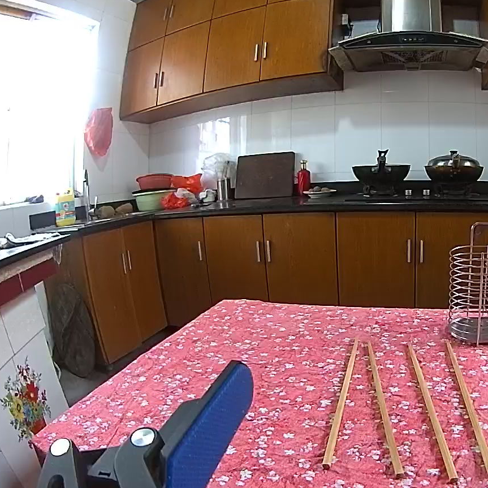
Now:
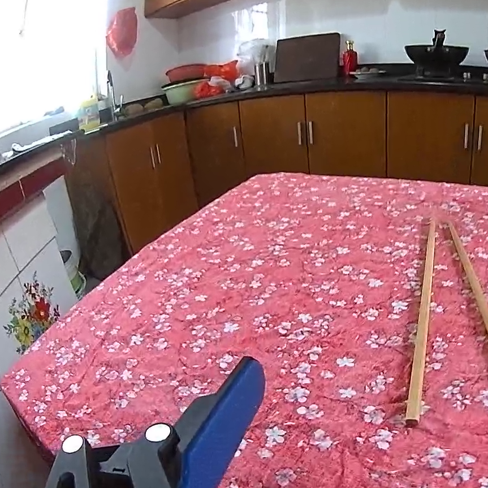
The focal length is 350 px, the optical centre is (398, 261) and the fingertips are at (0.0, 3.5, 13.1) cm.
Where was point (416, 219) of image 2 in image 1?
[344, 341]
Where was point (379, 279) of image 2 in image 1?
[313, 385]
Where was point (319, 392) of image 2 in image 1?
[272, 451]
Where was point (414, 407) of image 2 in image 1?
[327, 459]
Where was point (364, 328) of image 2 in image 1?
[301, 416]
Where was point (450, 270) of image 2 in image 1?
[363, 377]
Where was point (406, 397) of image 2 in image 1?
[324, 454]
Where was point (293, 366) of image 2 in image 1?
[256, 437]
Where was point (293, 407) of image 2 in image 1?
[256, 459]
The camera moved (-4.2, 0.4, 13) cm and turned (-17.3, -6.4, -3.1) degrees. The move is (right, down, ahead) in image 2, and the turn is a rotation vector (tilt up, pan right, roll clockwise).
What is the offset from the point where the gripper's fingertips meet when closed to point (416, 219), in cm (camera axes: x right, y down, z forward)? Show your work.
In image 1: (344, 341)
Lens distortion: small
With the camera's turn undone = (344, 341) rotated by (17.3, 6.4, 3.1) degrees = (383, 232)
Parallax in x = 383 − 416 = -33 px
Pixels from centre = 383 − 398 = -15 px
Depth = (focal length × move right − pixels from centre × move ahead) / parallax = (350 × (-4.2) − (-15) × 13) / (-33) = (-1470 − (-195)) / (-33) = -1275 / (-33) = 38.6 cm
Right of the camera = (x − centre x) × depth / focal length = (416 − 398) × 38.6 / 350 = 2.0 cm
Down from the camera = (y − centre y) × depth / focal length = (219 − 261) × 38.6 / 350 = -4.6 cm
From the fingertips = (right, down, depth) − fingertips = (2.0, -4.6, 38.6) − (0.0, 3.5, 13.1) = (2.0, -8.1, 25.5) cm
Between the fingers? no
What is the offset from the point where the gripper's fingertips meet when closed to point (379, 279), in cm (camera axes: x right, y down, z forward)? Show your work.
In image 1: (313, 385)
Lens distortion: too large to triangulate
Depth ≈ 27.6 cm
Right of the camera = (x − centre x) × depth / focal length = (379 − 398) × 27.6 / 350 = -1.5 cm
Down from the camera = (y − centre y) × depth / focal length = (279 − 261) × 27.6 / 350 = 1.4 cm
From the fingertips = (right, down, depth) − fingertips = (-1.5, 1.4, 27.6) − (0.0, 3.5, 13.1) = (-1.5, -2.1, 14.5) cm
Between the fingers? no
